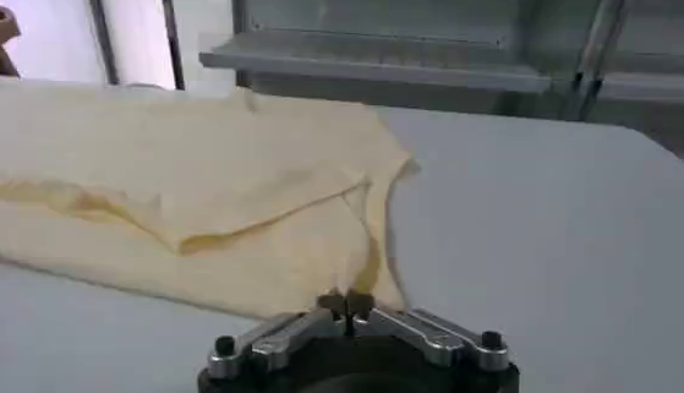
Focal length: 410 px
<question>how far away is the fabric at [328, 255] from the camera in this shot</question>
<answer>0.27 m</answer>
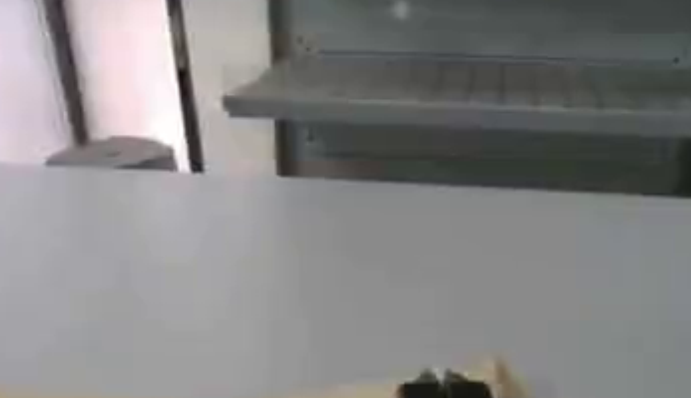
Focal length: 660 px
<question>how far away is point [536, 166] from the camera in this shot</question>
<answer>1.42 m</answer>
